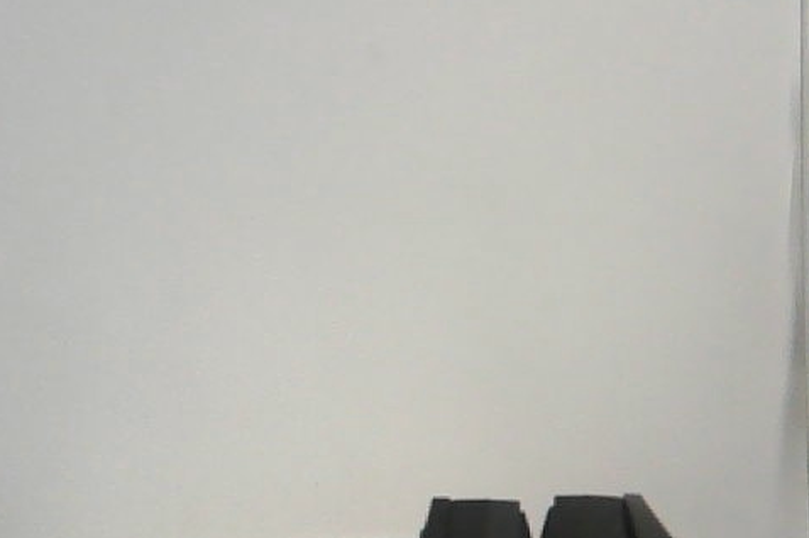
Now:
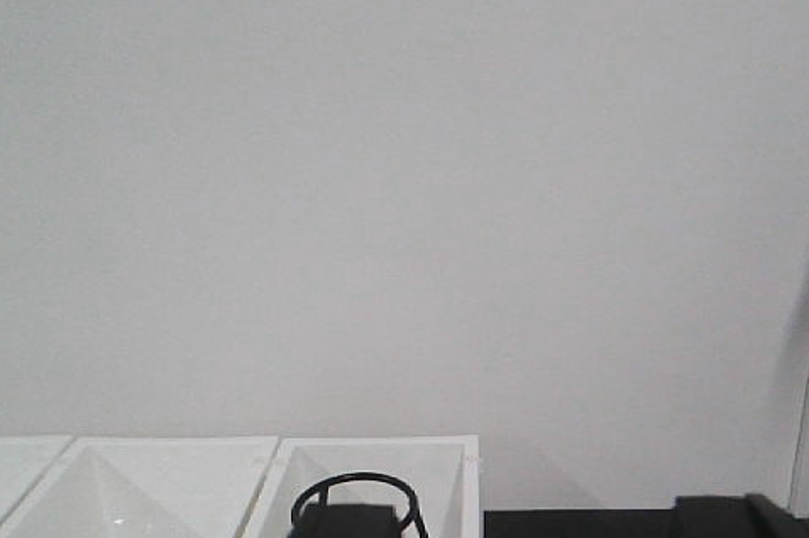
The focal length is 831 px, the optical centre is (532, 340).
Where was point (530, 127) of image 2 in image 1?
[538, 255]
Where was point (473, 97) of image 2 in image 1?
[491, 234]
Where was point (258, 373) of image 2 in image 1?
[309, 485]
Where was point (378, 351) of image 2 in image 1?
[415, 458]
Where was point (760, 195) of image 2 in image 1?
[737, 300]
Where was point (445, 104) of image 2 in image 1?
[469, 240]
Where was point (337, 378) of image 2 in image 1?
[379, 486]
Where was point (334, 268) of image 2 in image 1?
[378, 383]
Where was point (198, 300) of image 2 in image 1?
[261, 419]
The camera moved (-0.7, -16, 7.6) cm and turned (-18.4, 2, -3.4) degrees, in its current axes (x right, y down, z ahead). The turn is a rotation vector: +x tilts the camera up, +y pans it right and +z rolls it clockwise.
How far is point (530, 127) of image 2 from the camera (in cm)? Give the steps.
In image 1: (538, 255)
Lens distortion: small
Corrected for the turn = (538, 255) rotated by (18.4, -2, 3.4) degrees = (522, -34)
Shift in y = -34 - 127 = -161 px
Pixels from centre = -34 - 340 = -374 px
Depth = (focal length × move down - pixels from centre × move ahead) / shift = (831 × (-16) - (-374) × 7.6) / (-161) = (-13296 - (-2842.4)) / (-161) = -10453.6 / (-161) = 64.9 cm
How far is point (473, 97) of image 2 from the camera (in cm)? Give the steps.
In image 1: (491, 234)
Lens distortion: small
Corrected for the turn = (491, 234) rotated by (18.4, -2, 3.4) degrees = (472, -63)
Shift in y = -63 - 97 = -160 px
Pixels from centre = -63 - 340 = -403 px
Depth = (focal length × move down - pixels from centre × move ahead) / shift = (831 × (-16) - (-403) × 7.6) / (-160) = (-13296 - (-3062.8)) / (-160) = -10233.2 / (-160) = 64.0 cm
